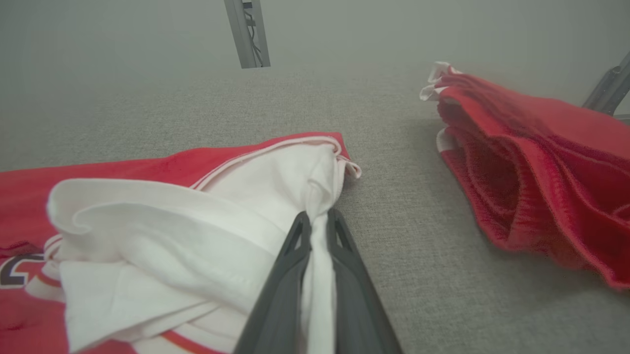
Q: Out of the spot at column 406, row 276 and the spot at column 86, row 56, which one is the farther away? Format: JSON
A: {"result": "spot at column 86, row 56"}
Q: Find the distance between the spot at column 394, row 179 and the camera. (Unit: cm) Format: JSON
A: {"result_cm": 16.1}
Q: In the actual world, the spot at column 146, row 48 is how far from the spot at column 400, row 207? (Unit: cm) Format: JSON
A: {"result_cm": 68.6}
